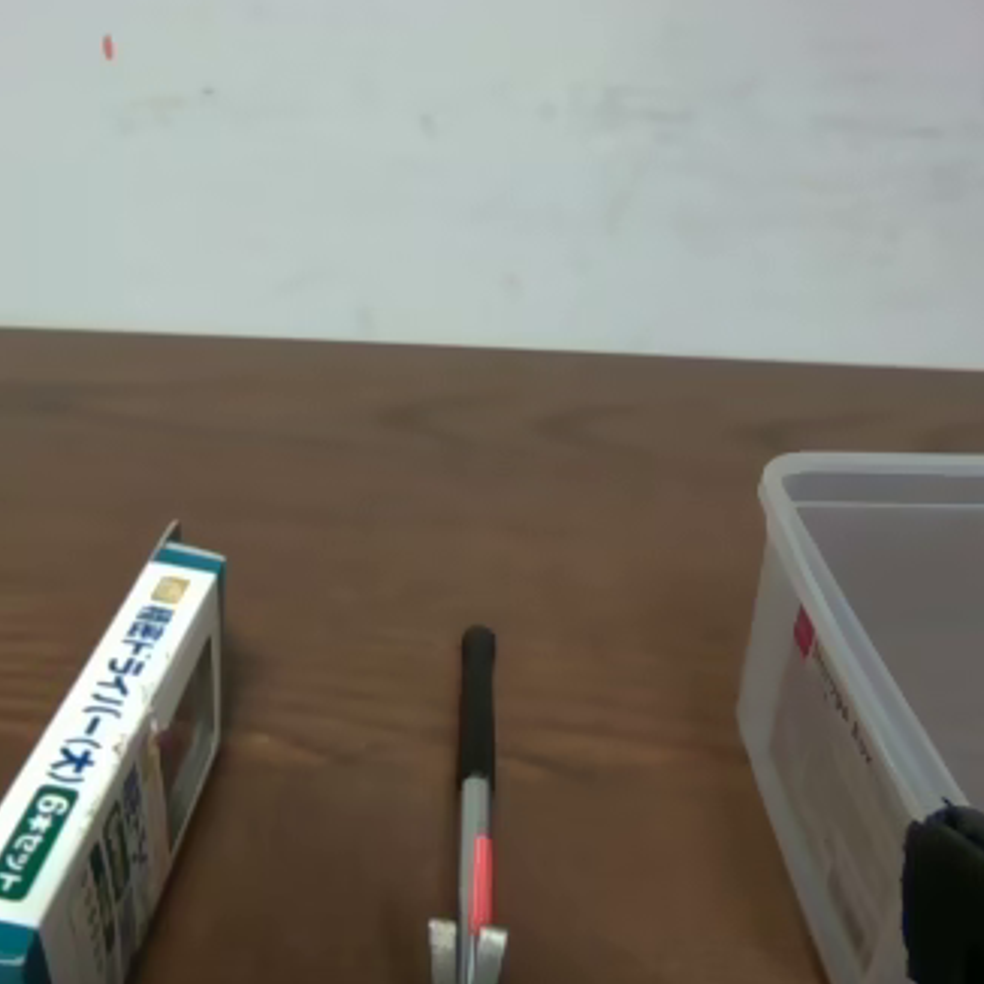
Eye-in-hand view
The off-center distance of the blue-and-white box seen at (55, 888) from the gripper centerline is 7.2 cm to the left.
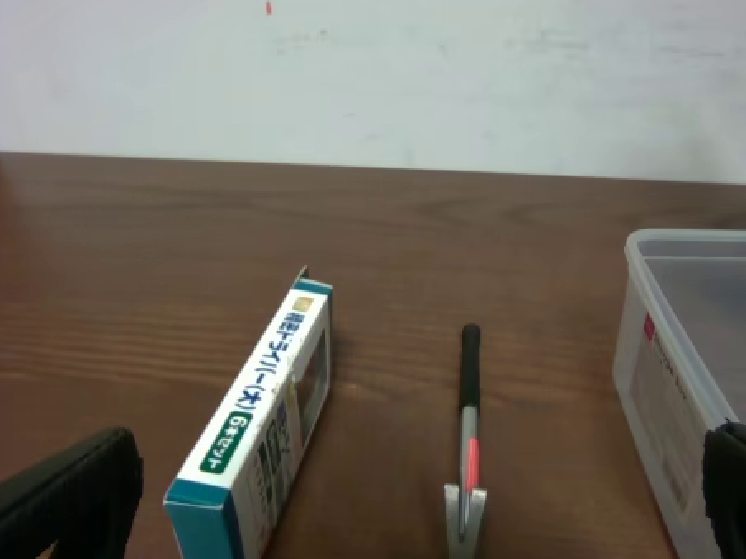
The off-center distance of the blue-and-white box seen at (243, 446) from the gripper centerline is 7.4 cm to the left.
